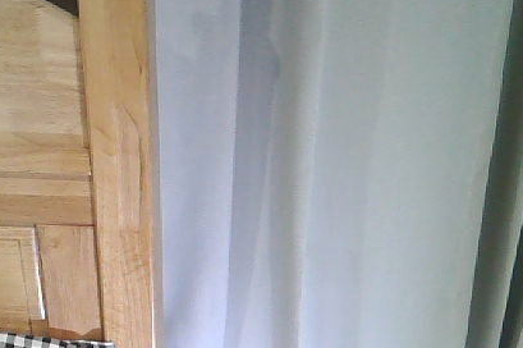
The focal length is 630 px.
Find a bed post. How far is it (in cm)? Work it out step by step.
Position in the image: (119, 88)
Opposite edges: (95, 219), (158, 216)
Size in the image = √((158 - 95)² + (219 - 216)²) = 63 px
Actual size ≈ 6.6 cm
Distance from the camera = focal length × actual size / size in the image = 630 × 6.6 / 63 = 66.0 cm
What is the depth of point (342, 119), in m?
0.724
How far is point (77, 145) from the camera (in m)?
0.655
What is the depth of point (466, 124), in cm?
74.0
